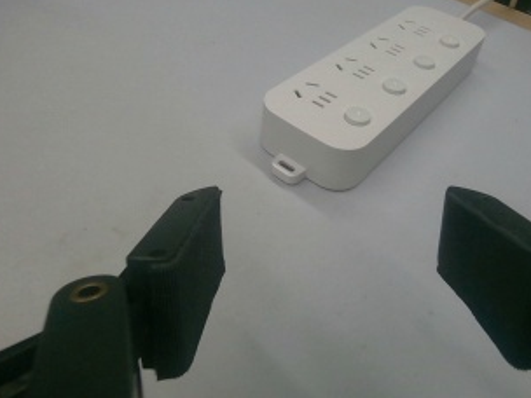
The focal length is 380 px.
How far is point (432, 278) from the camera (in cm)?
18.1
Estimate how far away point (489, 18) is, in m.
0.388
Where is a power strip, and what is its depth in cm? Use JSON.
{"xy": [350, 105], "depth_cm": 21.4}
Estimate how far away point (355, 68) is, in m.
0.240
